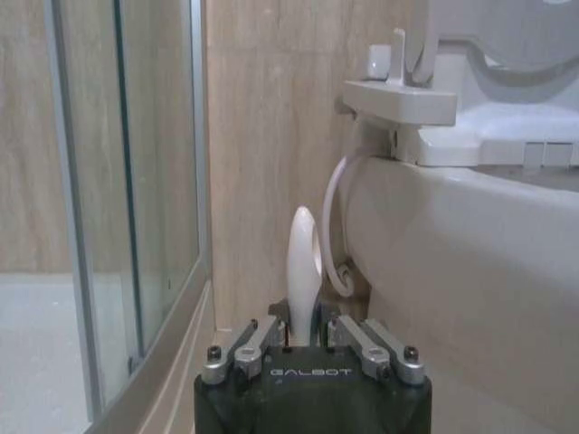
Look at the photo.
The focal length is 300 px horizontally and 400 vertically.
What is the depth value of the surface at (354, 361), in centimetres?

about 13.4 centimetres

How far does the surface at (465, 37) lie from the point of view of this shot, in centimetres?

about 45.6 centimetres

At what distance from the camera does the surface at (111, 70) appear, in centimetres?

about 38.2 centimetres

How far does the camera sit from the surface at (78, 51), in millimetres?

about 348 millimetres

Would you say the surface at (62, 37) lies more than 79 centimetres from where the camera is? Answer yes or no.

no

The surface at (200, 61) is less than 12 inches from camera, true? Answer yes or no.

no

